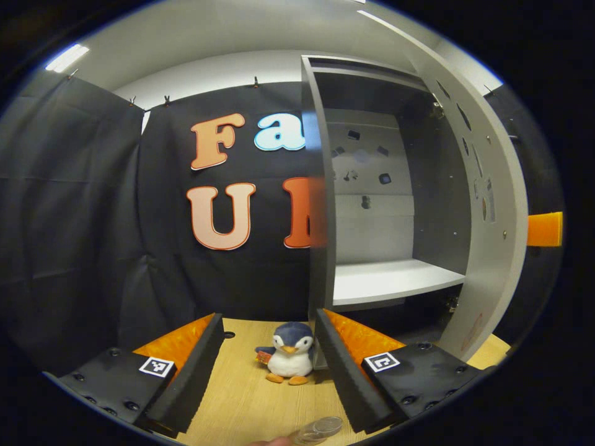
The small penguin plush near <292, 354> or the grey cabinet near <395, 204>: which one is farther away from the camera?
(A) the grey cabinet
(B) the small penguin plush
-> A
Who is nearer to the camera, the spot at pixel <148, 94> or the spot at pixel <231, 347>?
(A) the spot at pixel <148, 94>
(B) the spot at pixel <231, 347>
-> B
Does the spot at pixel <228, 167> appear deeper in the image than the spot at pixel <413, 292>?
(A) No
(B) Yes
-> B
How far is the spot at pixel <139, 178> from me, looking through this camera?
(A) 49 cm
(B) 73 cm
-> B
